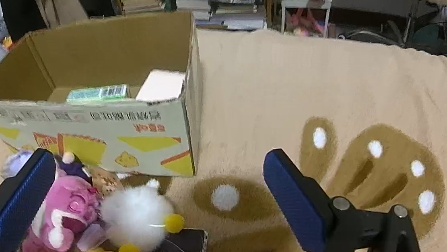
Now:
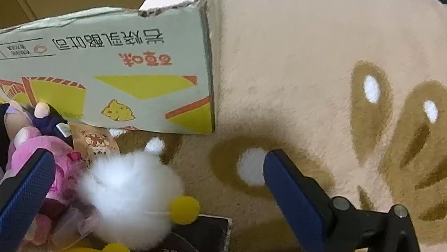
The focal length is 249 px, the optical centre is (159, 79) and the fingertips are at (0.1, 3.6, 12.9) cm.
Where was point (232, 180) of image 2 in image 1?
[208, 206]
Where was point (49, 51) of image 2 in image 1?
[85, 120]
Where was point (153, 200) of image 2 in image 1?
[152, 216]
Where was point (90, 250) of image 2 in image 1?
out of view
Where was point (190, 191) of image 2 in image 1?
[178, 212]
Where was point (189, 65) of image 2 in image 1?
[176, 131]
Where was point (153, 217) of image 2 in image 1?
[152, 228]
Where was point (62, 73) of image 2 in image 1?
[91, 133]
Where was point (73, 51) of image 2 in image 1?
[103, 121]
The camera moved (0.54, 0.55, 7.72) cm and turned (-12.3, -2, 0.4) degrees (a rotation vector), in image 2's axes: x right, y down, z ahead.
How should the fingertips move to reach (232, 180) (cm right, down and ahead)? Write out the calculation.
Same point in image 1: (208, 206)
Lens distortion: too large to triangulate
Estimated depth ≈ 15.4 cm
Right of the camera ≈ 4.9 cm
Down from the camera ≈ 6.8 cm
From the fingertips = (right, down, depth) - fingertips = (4.9, 6.8, 15.4) - (0.1, 3.6, 12.9) = (4.8, 3.2, 2.5) cm
Between the fingers? no
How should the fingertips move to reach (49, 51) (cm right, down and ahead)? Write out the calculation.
Same point in image 1: (85, 120)
Lens distortion: too large to triangulate
Estimated depth ≈ 12.3 cm
Right of the camera ≈ -5.9 cm
Down from the camera ≈ -1.5 cm
From the fingertips = (right, down, depth) - fingertips = (-5.9, -1.5, 12.3) - (0.1, 3.6, 12.9) = (-6.0, -5.1, -0.6) cm
Between the fingers? no
